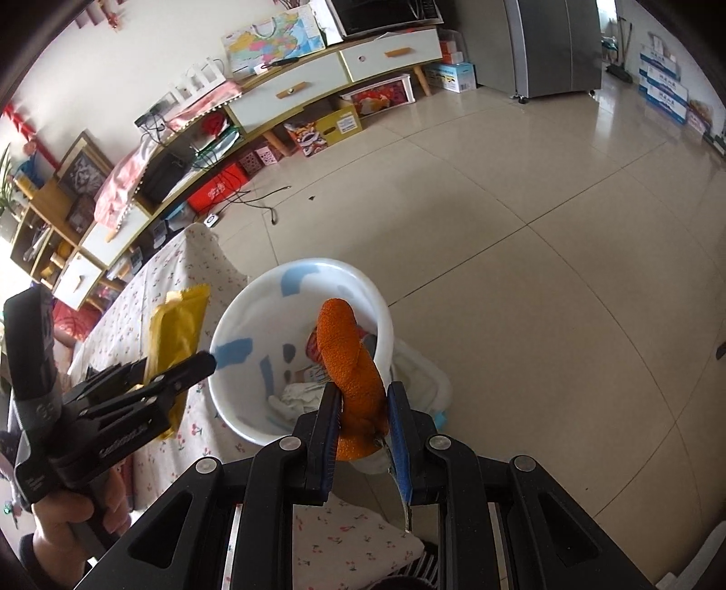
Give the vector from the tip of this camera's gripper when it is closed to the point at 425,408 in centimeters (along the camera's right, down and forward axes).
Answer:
(8.1, 8.3, 22.8)

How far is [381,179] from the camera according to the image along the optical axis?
786 millimetres

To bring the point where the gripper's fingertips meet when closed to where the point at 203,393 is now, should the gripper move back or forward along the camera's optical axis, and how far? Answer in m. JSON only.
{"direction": "forward", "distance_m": 0.109}

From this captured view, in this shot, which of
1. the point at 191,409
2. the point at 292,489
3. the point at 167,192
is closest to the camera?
the point at 292,489

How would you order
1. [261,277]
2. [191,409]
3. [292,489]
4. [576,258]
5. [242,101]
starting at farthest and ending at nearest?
[242,101], [576,258], [261,277], [191,409], [292,489]

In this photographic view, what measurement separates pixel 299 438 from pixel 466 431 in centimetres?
43.7

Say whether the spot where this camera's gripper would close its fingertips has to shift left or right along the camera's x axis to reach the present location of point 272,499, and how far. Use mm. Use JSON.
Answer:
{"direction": "left", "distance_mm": 23}

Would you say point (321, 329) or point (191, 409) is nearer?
point (321, 329)

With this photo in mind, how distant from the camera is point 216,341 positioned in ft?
0.869

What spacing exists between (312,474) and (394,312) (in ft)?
1.701

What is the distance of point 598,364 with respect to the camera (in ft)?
1.299

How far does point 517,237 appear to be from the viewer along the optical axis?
566mm

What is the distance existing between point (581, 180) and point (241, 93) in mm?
1189

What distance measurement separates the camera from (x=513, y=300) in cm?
50.9

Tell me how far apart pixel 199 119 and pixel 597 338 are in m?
1.497

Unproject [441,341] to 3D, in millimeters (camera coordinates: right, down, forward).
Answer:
(146, 41, 522)

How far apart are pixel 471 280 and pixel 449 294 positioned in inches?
2.30

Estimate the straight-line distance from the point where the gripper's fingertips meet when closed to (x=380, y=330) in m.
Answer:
0.100

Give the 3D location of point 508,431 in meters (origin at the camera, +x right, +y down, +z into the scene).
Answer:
(0.250, 0.194, 0.413)

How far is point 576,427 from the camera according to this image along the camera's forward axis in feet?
1.210

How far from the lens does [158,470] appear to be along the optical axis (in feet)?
0.682

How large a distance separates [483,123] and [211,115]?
3.602ft

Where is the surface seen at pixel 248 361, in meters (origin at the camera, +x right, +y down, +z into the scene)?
(-0.137, 0.049, 0.309)

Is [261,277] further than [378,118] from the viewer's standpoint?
No

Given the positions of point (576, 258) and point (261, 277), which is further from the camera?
point (576, 258)

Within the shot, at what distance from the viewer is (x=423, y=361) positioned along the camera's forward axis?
0.394m

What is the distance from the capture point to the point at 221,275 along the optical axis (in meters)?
0.451
